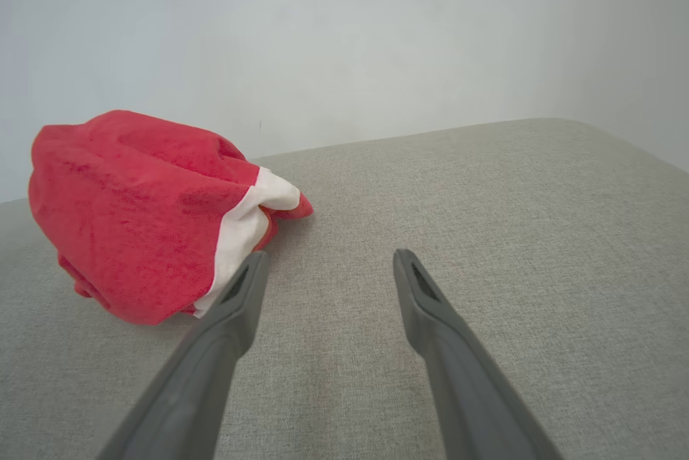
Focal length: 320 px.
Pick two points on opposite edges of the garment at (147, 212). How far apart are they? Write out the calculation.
Actual size ~ 12.8 cm
Edges: (91, 296), (204, 130)
Apparent size = sqrt((204 - 91)**2 + (296 - 130)**2) = 201 px
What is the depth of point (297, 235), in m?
0.27
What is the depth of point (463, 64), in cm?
55.1
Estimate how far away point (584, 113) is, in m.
0.60
